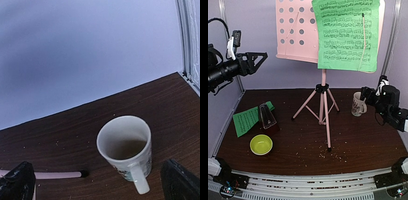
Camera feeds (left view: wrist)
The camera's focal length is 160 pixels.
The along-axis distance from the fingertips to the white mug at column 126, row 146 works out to 16.6 centimetres.
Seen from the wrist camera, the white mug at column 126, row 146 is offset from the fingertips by 6.1 centimetres right.
